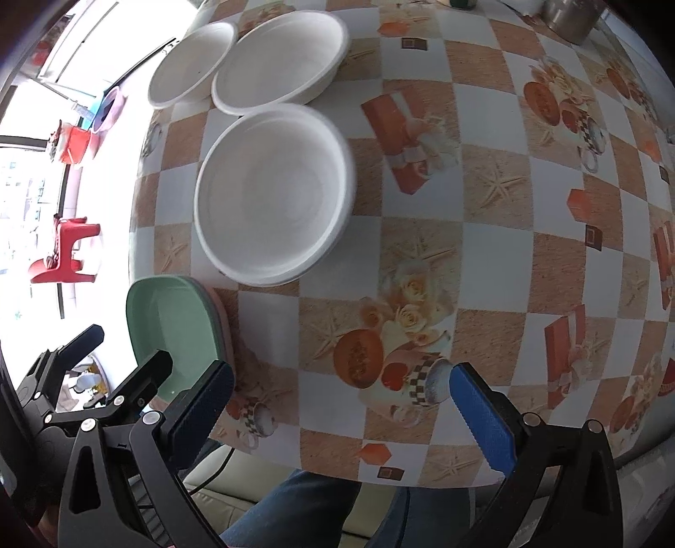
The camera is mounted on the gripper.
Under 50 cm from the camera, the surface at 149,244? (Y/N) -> Y.
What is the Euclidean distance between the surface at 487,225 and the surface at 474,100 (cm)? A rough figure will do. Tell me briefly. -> Roughly 13 cm.
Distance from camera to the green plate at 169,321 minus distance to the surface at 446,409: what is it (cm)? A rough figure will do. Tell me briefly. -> Around 6 cm, I think.
